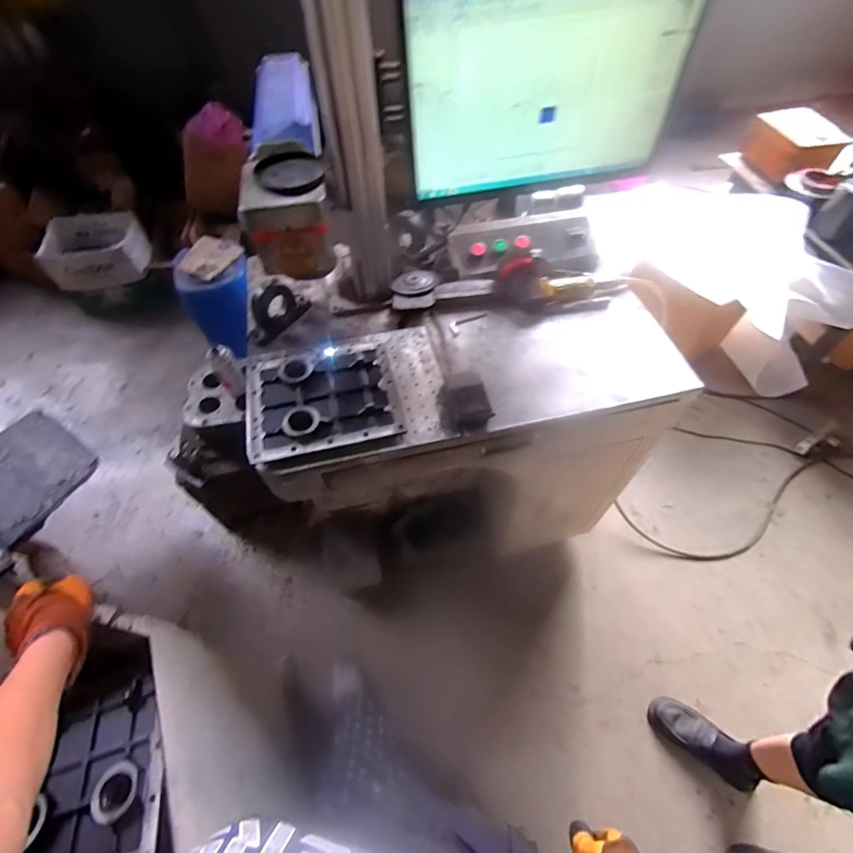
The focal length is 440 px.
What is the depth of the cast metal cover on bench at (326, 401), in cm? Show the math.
Opposite edges: (247, 448), (402, 414)
Physical size ≈ 26.9 cm
Size in pixels = √((402 − 247)² + (448 − 414)²) = 159 px
Distance = focal length × physical size / size in pixels = 440 × 26.9 / 159 = 74.4 cm
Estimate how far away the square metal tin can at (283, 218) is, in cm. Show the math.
Opposite edges: (251, 156), (326, 275)
Physical size ≈ 18.8 cm
Size in pixels = √((326 − 251)² + (275 − 156)²) = 141 px
Distance = focal length × physical size / size in pixels = 440 × 18.8 / 141 = 58.7 cm
